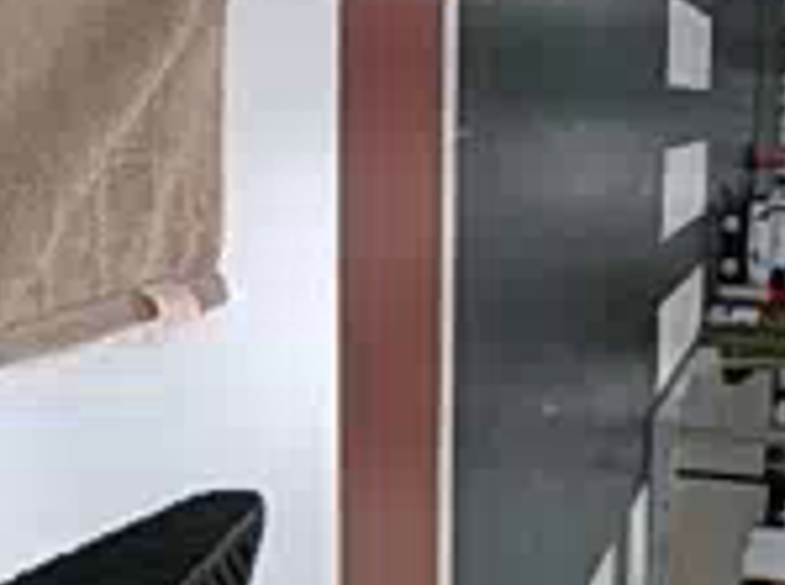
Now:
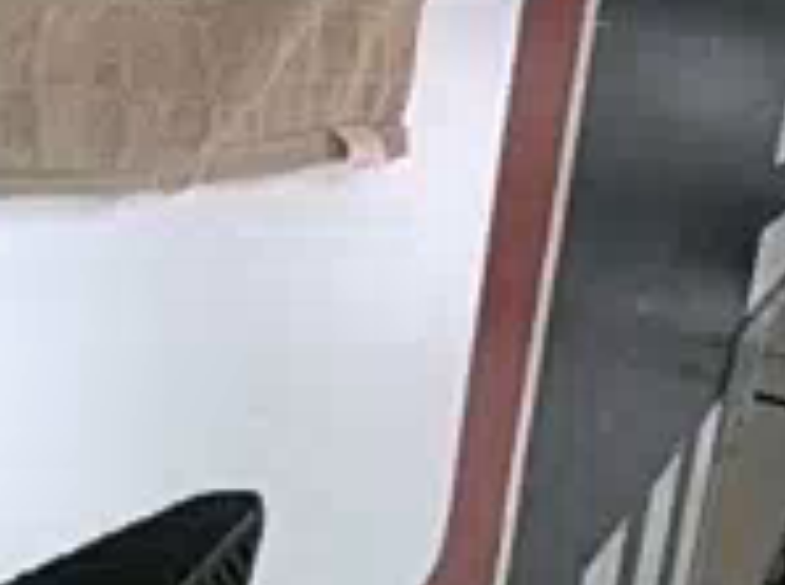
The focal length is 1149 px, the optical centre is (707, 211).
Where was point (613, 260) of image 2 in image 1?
[511, 367]
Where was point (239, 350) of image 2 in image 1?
[63, 536]
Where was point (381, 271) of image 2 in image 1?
[220, 424]
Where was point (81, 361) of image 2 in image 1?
out of view
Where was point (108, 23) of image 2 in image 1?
out of view
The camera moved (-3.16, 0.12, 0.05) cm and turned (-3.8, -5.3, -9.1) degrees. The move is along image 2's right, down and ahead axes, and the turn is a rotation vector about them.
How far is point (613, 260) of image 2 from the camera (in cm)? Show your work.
Same point in image 1: (511, 367)
Lens distortion: small
Corrected for the turn = (511, 367) rotated by (3.8, 5.3, 9.1) degrees = (604, 265)
Disparity in x = 604 − 613 = -9 px, too small to triangulate
Estimated depth ≈ 403.7 cm
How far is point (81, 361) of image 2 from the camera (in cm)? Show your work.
Same point in image 1: out of view, so can't triangulate
Estimated depth ≈ 39.7 cm
